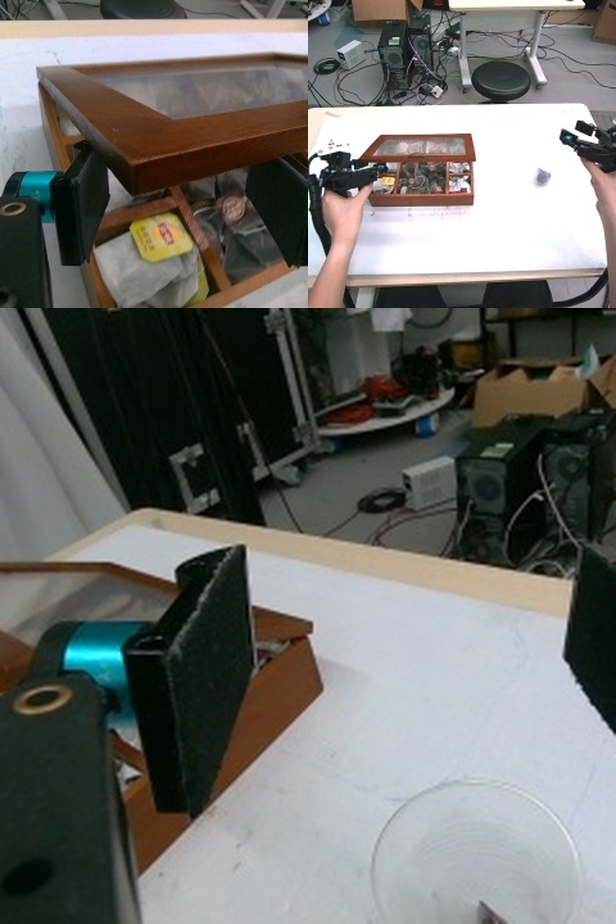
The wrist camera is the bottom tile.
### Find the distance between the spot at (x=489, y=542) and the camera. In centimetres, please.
It's roughly 169.2 centimetres from the lens.

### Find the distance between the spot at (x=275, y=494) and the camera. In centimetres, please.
It's roughly 268.9 centimetres from the lens.

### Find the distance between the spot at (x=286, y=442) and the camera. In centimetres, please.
It's roughly 271.1 centimetres from the lens.

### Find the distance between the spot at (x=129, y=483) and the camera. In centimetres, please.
It's roughly 218.8 centimetres from the lens.

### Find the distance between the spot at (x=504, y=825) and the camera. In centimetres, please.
It's roughly 20.0 centimetres from the lens.

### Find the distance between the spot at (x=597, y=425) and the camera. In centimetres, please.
It's roughly 159.7 centimetres from the lens.

